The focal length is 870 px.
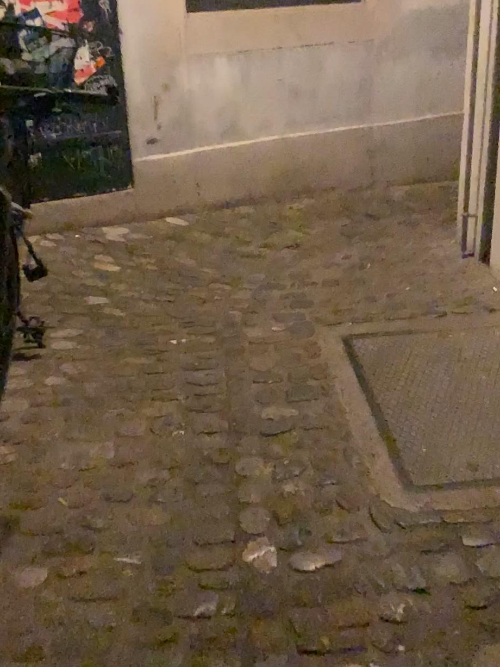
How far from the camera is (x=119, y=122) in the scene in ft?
13.0

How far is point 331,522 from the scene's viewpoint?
2.09 meters

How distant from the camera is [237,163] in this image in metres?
4.37

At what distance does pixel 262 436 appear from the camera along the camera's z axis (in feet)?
8.03

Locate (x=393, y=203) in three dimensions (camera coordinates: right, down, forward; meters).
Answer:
(0.75, -0.68, 4.51)

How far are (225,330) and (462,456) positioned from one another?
1069 millimetres

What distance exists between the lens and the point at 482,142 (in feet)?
11.2

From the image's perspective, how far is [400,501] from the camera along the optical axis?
2.13 metres

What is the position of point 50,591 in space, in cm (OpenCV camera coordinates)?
(-43, 55, 188)

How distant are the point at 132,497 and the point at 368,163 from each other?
9.86ft

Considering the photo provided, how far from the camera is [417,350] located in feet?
9.24

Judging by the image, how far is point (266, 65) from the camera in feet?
14.2

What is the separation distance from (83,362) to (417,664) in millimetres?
1533

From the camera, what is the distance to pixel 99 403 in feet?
8.56

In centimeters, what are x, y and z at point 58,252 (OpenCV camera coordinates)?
(-82, -35, 375)

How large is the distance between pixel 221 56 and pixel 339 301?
1.61 m

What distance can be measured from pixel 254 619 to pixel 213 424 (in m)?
0.78

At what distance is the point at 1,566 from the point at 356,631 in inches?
31.1
